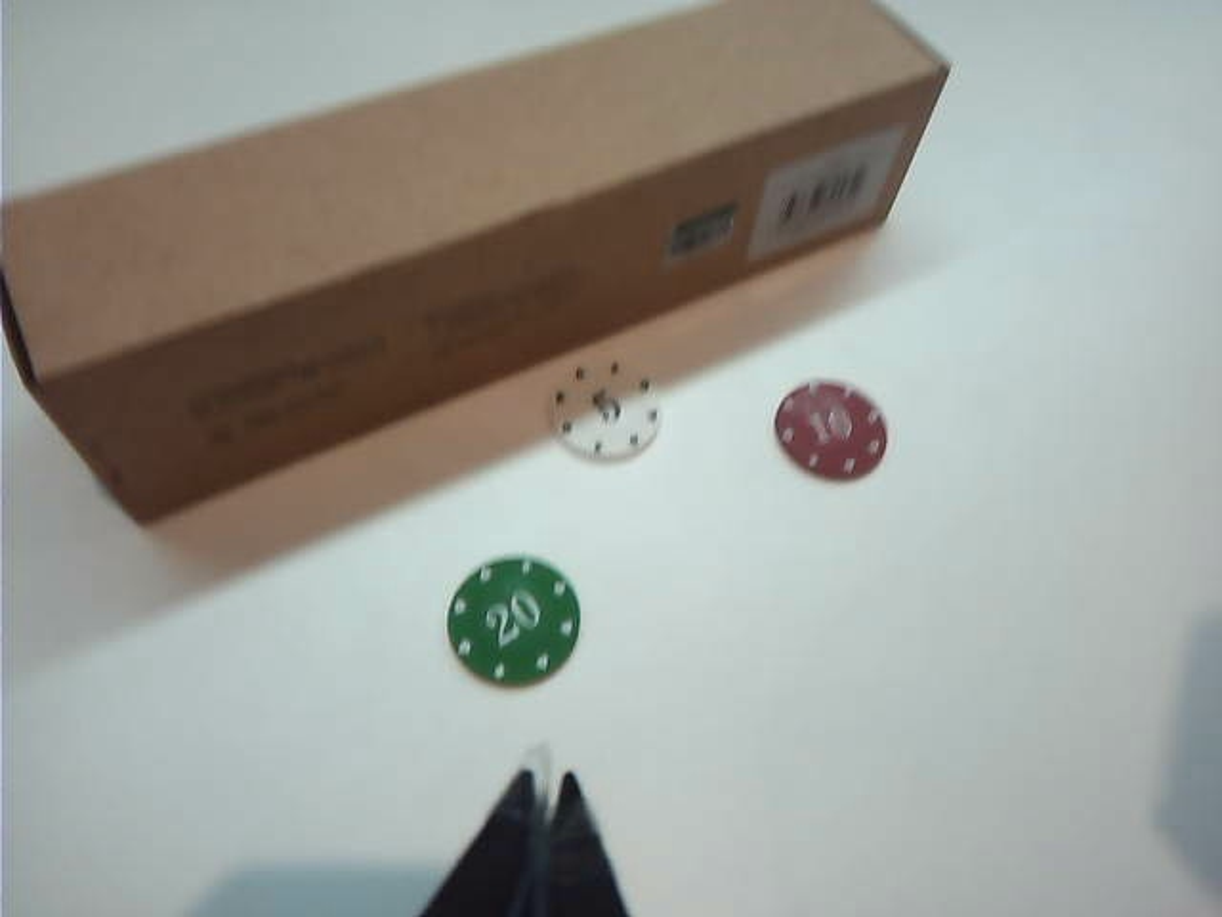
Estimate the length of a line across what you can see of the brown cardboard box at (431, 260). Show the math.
Actual span ~ 28.8 cm
Edge pixels: (24, 375), (924, 121)
Span in pixels = sqrt((924 - 24)**2 + (375 - 121)**2) = 935 px
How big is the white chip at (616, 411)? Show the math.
Actual span ~ 3.6 cm
Edge pixels: (552, 411), (659, 411)
Span in pixels = 659 - 552 = 107 px
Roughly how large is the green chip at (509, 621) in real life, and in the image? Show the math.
Actual span ~ 3.8 cm
Edge pixels: (447, 621), (579, 621)
Span in pixels = 579 - 447 = 132 px
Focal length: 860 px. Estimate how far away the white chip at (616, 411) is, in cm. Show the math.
Depth = focal length * actual span / span in pixels = 860 * 3.6 / 107 = 28.9 cm
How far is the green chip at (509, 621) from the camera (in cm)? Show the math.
Depth = focal length * actual span / span in pixels = 860 * 3.8 / 132 = 24.8 cm
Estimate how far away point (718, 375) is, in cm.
30.7
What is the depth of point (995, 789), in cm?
24.4
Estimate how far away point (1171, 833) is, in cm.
24.2
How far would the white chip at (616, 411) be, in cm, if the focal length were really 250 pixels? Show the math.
Depth = focal length * actual span / span in pixels = 250 * 3.6 / 107 = 8.4 cm
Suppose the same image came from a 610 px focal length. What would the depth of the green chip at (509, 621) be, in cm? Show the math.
Depth = focal length * actual span / span in pixels = 610 * 3.8 / 132 = 17.6 cm
